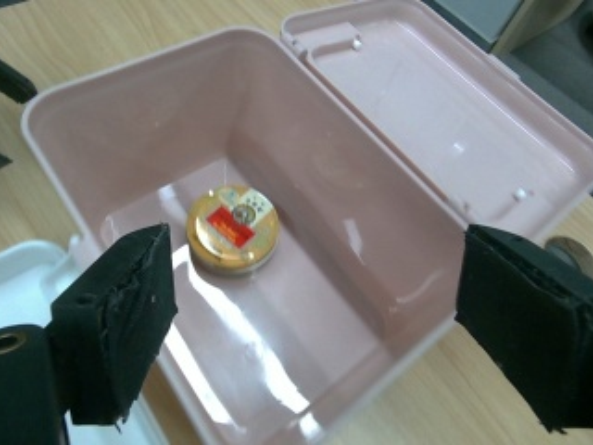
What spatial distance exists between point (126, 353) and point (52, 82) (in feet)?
1.30

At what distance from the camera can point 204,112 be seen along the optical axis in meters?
0.30

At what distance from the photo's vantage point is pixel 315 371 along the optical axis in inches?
11.21

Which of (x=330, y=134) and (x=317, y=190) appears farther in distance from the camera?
(x=317, y=190)

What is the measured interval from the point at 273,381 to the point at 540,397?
0.23m

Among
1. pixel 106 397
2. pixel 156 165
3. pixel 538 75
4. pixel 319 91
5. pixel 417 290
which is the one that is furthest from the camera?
pixel 538 75

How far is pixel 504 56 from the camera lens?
148.7cm

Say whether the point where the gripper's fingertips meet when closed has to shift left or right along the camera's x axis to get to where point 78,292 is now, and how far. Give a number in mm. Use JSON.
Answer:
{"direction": "left", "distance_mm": 40}

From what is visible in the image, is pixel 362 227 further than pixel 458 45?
No

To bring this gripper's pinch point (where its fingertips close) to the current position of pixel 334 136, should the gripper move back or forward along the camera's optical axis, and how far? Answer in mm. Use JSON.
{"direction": "forward", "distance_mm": 149}

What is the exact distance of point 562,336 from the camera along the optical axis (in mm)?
67

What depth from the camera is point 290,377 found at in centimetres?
28.0

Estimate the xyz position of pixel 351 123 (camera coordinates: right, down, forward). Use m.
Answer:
(0.033, -0.060, 0.244)

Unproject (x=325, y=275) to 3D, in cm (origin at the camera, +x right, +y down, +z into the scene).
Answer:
(2.2, 4.2, 32.1)

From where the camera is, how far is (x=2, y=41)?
38.9 centimetres

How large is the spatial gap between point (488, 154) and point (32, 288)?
13.27 inches

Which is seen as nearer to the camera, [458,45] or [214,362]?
[214,362]

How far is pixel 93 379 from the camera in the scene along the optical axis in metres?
0.06

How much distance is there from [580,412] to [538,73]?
5.628ft

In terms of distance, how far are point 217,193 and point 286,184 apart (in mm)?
56

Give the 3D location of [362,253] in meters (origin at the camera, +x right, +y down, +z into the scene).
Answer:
(0.048, 0.023, 0.300)

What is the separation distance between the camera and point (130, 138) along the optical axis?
0.27 meters

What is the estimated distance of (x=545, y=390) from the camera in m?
0.07

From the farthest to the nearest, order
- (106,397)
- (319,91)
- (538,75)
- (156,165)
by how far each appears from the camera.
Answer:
(538,75) > (156,165) > (319,91) > (106,397)

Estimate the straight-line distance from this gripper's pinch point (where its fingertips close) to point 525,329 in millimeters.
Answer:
54

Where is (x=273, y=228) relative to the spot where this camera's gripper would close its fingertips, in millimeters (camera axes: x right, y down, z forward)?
(-23, -1, 200)
